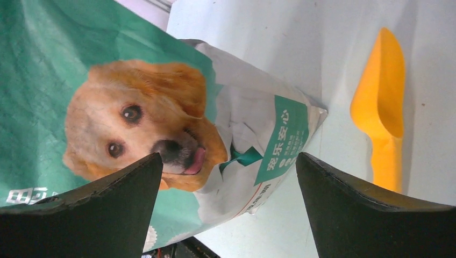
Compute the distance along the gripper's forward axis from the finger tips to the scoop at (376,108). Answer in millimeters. 80 mm
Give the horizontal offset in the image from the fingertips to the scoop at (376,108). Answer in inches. right 5.8 in
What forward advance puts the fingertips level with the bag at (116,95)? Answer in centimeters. 2.2 cm
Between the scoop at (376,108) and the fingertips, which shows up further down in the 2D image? the fingertips
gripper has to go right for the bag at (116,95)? no
